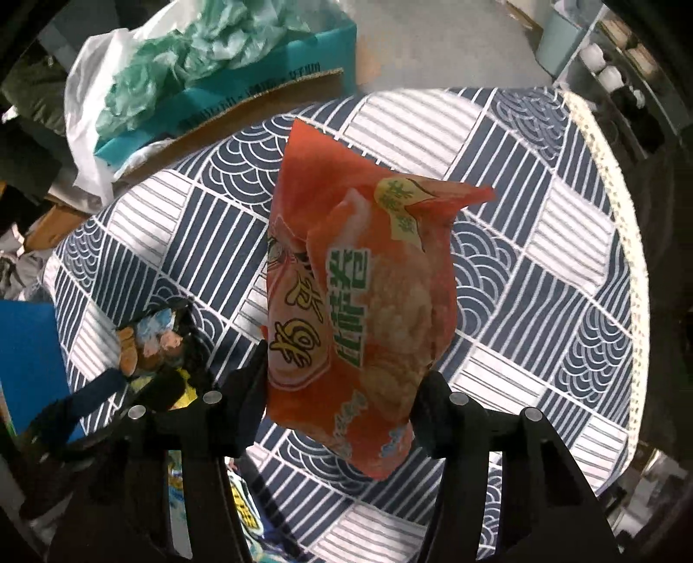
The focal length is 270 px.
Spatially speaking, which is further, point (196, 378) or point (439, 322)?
point (196, 378)

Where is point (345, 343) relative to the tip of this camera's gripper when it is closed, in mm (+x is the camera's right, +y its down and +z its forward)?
(2, -17, -47)

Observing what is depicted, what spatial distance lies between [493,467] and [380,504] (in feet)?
0.29

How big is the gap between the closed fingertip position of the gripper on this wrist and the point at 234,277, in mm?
89

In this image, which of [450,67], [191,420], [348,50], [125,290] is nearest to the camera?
[191,420]

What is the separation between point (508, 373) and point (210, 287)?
0.701 ft

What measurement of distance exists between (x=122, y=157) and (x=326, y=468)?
1.288ft

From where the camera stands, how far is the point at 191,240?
169 mm

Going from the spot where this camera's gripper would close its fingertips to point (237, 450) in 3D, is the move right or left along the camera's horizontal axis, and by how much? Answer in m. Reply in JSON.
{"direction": "left", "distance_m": 0.029}

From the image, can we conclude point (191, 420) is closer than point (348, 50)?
Yes

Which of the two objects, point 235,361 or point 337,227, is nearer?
point 337,227

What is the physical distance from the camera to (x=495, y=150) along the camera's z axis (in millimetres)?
143

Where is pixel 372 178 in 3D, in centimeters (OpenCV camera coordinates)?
(1.3, -3.5, 8.6)

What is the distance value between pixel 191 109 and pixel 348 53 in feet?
0.62

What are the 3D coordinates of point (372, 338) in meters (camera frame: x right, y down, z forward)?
(0.011, 0.018, 0.079)

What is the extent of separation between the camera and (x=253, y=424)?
3.07 inches

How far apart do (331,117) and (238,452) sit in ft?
0.59

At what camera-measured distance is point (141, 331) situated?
5.95 inches

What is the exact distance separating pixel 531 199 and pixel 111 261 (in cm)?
33.8

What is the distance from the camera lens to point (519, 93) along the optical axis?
0.433 ft

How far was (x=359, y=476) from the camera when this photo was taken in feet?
0.50

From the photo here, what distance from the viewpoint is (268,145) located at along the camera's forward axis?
15.6 cm

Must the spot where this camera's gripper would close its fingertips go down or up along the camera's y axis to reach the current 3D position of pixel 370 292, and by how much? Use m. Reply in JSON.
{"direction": "up", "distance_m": 0.033}

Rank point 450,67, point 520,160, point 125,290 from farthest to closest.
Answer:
point 450,67, point 125,290, point 520,160

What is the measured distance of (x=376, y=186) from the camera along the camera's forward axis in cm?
8.2

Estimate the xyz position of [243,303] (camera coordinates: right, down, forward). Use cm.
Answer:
(-6.1, 1.5, 17.0)

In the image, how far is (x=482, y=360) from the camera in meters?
0.15
